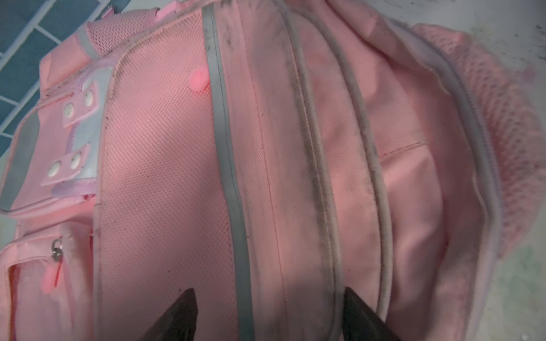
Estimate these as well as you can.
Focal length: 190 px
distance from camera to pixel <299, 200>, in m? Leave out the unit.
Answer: 0.091
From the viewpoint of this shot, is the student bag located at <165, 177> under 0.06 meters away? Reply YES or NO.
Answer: NO
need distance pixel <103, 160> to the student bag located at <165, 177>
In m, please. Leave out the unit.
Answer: 0.057
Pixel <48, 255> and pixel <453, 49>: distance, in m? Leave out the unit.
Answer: 0.319
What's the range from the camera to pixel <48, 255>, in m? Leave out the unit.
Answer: 0.162
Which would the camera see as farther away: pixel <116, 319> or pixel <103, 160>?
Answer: pixel <103, 160>
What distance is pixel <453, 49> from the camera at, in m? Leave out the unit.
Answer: 0.106
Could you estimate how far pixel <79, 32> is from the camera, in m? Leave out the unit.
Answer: 0.213
